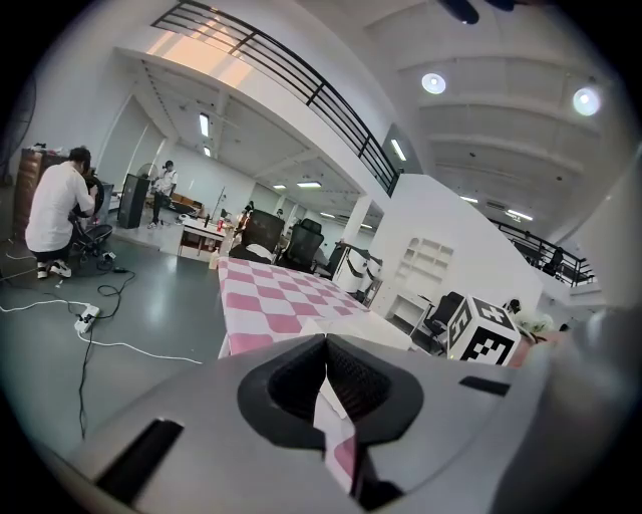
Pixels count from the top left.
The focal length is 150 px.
What's the 3D distance the spot at column 401, row 294 to the spot at column 278, row 329?

~9.8 ft

Find the real distance, not the image one, between the spot at column 352, row 251 and the spot at column 308, row 239.

~2.9 ft

Does the spot at column 291, row 172 sit beyond the 20 ft mark from the camera? (yes/no)

no

Roughly how far is the spot at column 291, row 172 from the spot at column 243, row 170 in the actual scene?

~7.2 ft

Distance of the spot at column 352, row 288 from the lens?

~9.4 ft

